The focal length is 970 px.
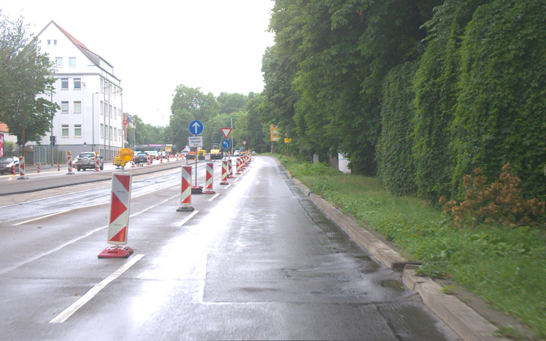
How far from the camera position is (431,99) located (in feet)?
75.8

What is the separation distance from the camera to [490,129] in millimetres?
18008

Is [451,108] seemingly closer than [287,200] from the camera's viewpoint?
Yes

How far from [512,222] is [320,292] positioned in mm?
7353

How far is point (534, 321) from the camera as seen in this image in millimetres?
7911

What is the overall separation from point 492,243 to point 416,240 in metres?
1.23

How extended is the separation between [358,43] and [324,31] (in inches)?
49.1

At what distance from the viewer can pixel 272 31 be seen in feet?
125

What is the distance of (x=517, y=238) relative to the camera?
14485 millimetres

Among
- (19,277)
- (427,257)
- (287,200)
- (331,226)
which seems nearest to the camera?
(19,277)

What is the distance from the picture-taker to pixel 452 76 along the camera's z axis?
22.3m

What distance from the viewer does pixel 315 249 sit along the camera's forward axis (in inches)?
627

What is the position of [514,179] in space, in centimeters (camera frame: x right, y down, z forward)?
(415, 20, 1666)

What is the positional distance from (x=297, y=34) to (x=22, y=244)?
69.7ft

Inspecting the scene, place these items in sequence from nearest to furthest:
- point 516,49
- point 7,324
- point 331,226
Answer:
point 7,324
point 516,49
point 331,226

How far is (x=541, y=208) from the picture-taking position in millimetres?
16459

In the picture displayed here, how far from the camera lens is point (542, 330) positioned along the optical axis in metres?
7.68

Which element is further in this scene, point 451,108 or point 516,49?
point 451,108

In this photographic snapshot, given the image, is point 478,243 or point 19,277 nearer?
point 19,277

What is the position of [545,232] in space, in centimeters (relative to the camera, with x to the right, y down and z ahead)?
(418, 99, 1485)

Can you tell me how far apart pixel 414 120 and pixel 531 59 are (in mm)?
11205

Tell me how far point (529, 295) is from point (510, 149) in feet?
28.8

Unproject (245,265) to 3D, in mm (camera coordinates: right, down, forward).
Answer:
(-342, 1330, 13184)
